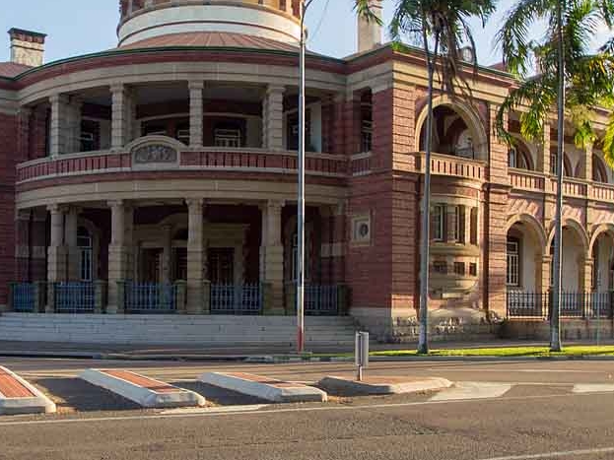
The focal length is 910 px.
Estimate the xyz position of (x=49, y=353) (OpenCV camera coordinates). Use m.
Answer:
(-7.27, 3.47, 25.90)

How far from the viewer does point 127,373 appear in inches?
641

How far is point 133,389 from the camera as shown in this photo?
1356cm

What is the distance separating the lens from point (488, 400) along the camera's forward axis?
1380 centimetres

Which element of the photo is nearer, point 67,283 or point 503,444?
point 503,444

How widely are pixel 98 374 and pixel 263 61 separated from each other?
1751cm

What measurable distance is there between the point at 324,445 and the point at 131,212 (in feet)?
78.4

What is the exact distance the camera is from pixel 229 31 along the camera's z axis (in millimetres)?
36223

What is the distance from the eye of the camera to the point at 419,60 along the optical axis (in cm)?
3097

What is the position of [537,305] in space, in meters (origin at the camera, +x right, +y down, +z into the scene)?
(8.95, 2.93, 35.53)

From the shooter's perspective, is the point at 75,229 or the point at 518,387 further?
the point at 75,229

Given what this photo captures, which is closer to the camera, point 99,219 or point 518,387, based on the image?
point 518,387

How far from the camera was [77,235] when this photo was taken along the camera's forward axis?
37.9m

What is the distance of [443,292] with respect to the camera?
31.2 m

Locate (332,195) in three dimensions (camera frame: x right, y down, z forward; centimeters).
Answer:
(90, -122, 3201)

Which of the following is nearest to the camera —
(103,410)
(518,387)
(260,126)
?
(103,410)

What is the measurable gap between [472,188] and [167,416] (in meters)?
22.2

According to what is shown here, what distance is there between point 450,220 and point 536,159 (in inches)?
329

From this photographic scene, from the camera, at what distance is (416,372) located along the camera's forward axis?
713 inches

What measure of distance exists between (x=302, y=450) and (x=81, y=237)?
30.7 metres

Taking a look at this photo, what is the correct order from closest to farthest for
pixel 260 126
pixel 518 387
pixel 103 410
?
pixel 103 410, pixel 518 387, pixel 260 126

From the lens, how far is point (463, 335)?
31.7 metres

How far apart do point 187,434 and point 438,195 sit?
21.9 m
